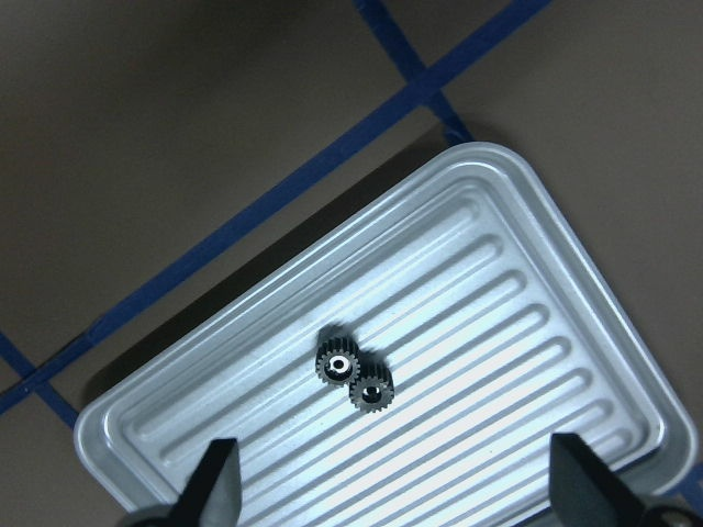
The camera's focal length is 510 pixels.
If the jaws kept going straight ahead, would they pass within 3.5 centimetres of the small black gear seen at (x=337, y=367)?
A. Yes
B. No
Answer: A
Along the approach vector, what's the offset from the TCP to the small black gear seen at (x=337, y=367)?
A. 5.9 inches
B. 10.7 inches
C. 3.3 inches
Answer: C
